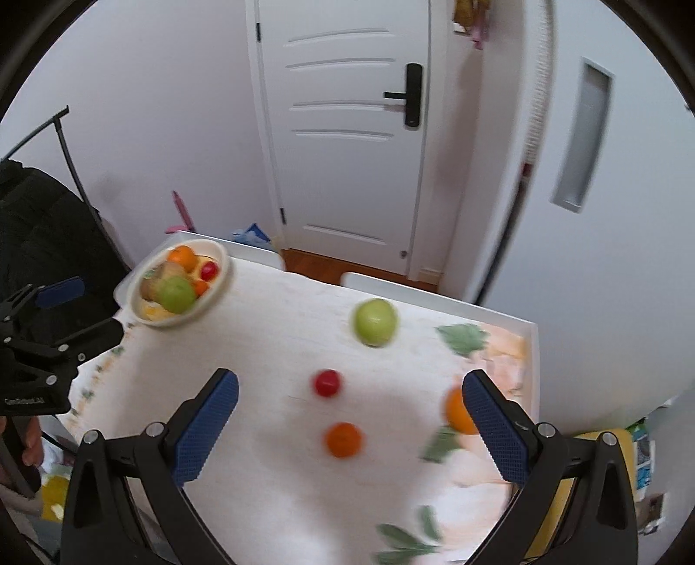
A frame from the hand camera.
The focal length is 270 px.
* **estimated depth of the point at x=277, y=103 (millimeters):** 975
* **depth difference (the point at x=301, y=265 farther than the point at x=532, y=227) (millimeters):** 1269
* **the point at x=569, y=328 observed depth (millimeters):** 344
* **the point at x=404, y=189 depth value (millimeters):** 1103
* **deeper of the point at x=350, y=436 and the point at x=385, y=152:** point at x=385, y=152
